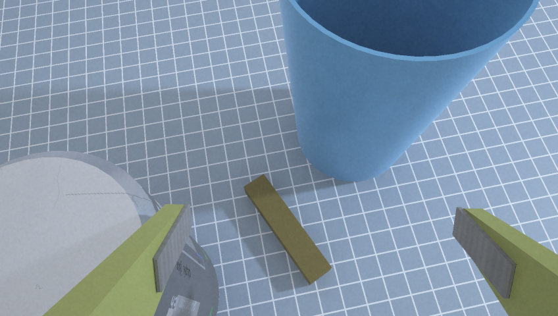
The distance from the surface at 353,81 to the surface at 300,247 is 4.2 in.
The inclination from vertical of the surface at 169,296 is 0°.
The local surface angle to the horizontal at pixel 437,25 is 85°.
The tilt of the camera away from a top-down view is 24°.
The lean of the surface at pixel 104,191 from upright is 90°.
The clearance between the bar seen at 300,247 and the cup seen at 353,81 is 1.1 in.
